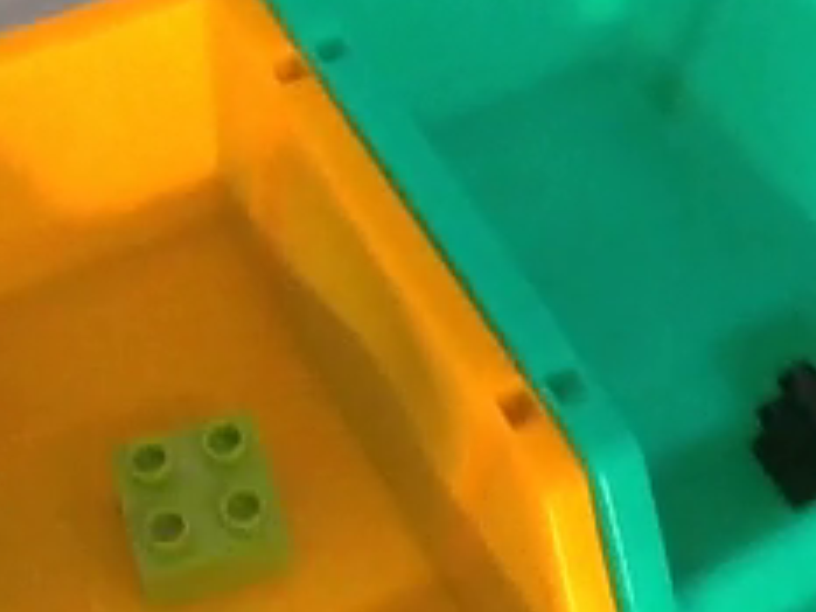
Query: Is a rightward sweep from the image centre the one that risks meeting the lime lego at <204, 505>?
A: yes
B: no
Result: B
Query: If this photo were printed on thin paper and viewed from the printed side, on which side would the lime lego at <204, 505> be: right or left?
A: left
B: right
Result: A
